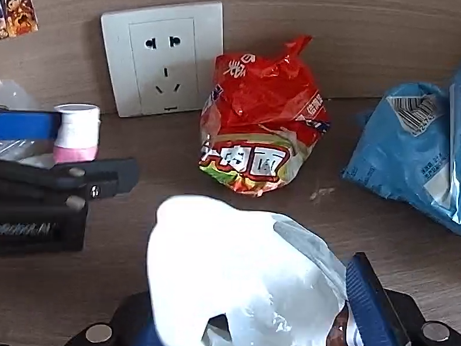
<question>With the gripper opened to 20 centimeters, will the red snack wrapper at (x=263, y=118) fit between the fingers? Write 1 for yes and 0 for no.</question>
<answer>1</answer>
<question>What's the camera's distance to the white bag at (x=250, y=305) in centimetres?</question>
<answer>9.5 centimeters from the camera.</answer>
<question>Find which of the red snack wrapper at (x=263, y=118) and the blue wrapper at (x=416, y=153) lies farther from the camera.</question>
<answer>The red snack wrapper lies farther out.</answer>
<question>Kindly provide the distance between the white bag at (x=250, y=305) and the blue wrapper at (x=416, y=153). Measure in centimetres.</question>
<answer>Just about 11.3 centimeters.</answer>
